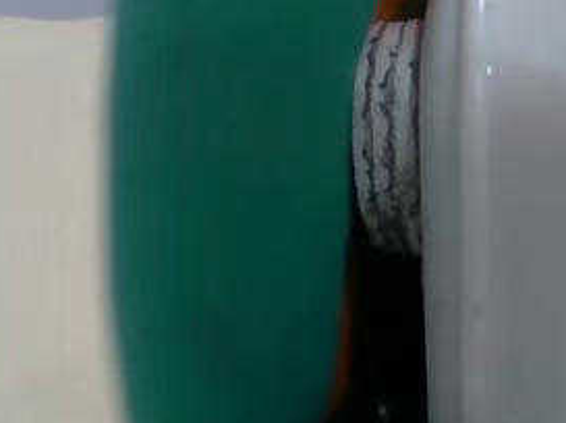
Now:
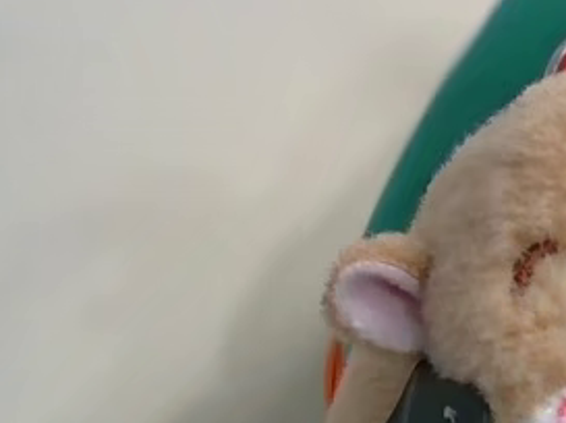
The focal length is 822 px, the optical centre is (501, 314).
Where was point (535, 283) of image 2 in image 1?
moved
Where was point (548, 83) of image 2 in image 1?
moved
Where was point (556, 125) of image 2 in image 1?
moved
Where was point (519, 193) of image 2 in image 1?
moved
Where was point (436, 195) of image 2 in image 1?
moved
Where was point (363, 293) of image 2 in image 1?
moved
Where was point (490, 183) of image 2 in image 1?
moved
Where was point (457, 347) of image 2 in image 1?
moved
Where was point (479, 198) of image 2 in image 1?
moved
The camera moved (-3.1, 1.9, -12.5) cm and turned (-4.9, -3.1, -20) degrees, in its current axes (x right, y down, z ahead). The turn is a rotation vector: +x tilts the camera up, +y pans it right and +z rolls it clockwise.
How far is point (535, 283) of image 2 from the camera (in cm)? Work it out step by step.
Same point in image 1: it moved, so can't triangulate
Estimated depth ~ 8.2 cm
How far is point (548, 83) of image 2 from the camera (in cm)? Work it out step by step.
Same point in image 1: it moved, so can't triangulate
Estimated depth ~ 9.5 cm
